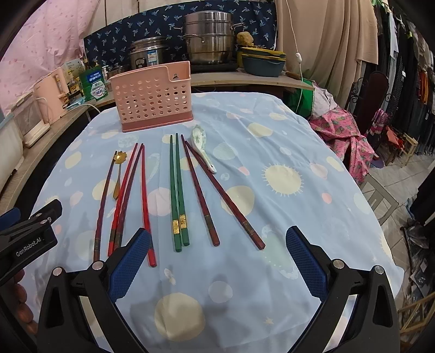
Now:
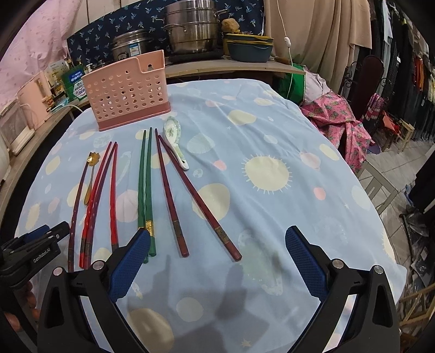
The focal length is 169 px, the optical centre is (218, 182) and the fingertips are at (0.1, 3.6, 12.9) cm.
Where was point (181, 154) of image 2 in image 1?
[208, 159]
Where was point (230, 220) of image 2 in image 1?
[254, 216]
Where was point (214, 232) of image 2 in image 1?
[241, 226]
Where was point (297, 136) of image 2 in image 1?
[308, 149]
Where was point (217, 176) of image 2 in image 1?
[242, 180]
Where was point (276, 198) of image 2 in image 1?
[291, 200]
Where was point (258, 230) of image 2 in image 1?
[278, 225]
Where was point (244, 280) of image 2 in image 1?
[267, 266]
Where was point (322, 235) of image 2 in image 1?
[328, 232]
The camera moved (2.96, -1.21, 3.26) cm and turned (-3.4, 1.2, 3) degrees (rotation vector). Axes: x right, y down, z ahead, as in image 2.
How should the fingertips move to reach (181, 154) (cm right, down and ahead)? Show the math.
Match in image 1: (208, 159)
Lens distortion: small
Corrected for the turn = (208, 159) rotated by (3.4, -1.2, -3) degrees = (203, 149)
Shift in x = 203 - 181 = 22 px
Pixels from centre = 203 - 218 = -15 px
Depth = (focal length · move right - pixels from centre · move ahead) / shift = (169 · 2.96 - (-15) · 3.26) / 22 = (500.24 - (-48.9)) / 22 = 549.14 / 22 = 25.0 cm
Right of the camera ≈ -5.6 cm
Down from the camera ≈ -4.3 cm
From the fingertips = (right, down, depth) - fingertips = (-5.6, -4.3, 25.0) - (0.1, 3.6, 12.9) = (-5.7, -7.9, 12.1) cm
Is that point where the fingertips would close? no
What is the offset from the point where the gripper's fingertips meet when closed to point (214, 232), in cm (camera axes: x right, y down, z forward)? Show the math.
Match in image 1: (241, 226)
Lens distortion: small
Corrected for the turn = (241, 226) rotated by (3.4, -1.2, -3) degrees = (239, 214)
Shift in x = 239 - 214 = 25 px
Pixels from centre = 239 - 218 = 21 px
Depth = (focal length · move right - pixels from centre · move ahead) / shift = (169 · 2.96 - 21 · 3.26) / 25 = (500.24 - 68.46) / 25 = 431.78 / 25 = 17.3 cm
Right of the camera ≈ -0.4 cm
Down from the camera ≈ 5.3 cm
From the fingertips = (right, down, depth) - fingertips = (-0.4, 5.3, 17.3) - (0.1, 3.6, 12.9) = (-0.5, 1.7, 4.4) cm
Is that point where the fingertips would close? no
